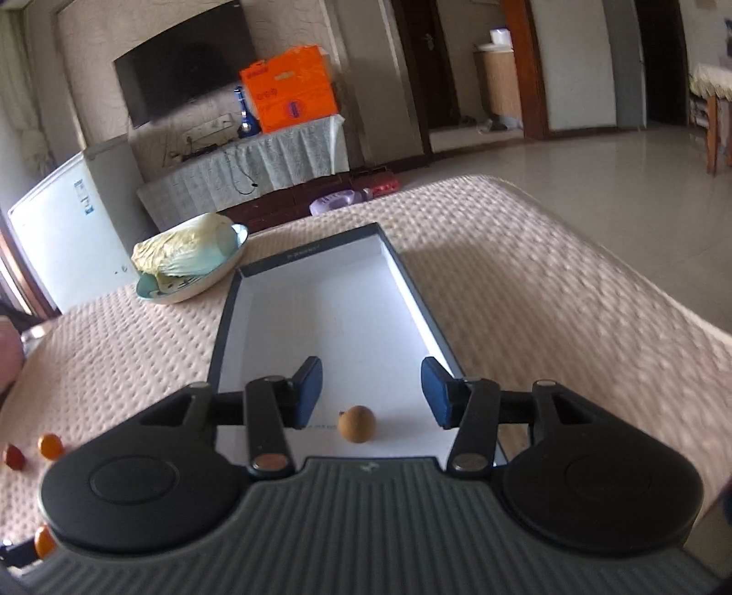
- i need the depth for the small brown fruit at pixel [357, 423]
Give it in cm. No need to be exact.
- About 19cm
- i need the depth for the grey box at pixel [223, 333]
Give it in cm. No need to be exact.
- About 28cm
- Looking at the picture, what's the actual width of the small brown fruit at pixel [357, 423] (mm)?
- About 25mm
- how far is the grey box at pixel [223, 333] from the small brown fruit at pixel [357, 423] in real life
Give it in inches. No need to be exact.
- About 6in
